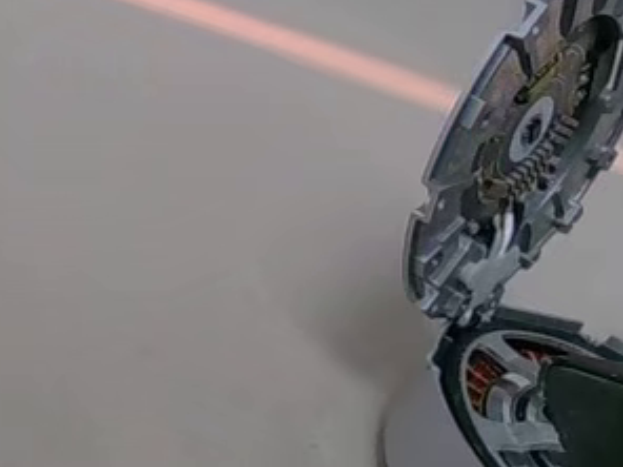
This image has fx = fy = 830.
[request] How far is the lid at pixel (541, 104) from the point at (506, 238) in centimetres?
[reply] about 3.1 cm
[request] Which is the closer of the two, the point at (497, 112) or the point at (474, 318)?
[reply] the point at (497, 112)
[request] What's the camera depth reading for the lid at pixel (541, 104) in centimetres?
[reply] about 18.3 cm
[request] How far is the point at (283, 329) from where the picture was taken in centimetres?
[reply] about 22.4 cm
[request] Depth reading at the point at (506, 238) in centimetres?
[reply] about 19.6 cm
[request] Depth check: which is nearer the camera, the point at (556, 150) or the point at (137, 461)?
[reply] the point at (137, 461)
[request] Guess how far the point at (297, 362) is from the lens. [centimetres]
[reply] about 21.6 cm
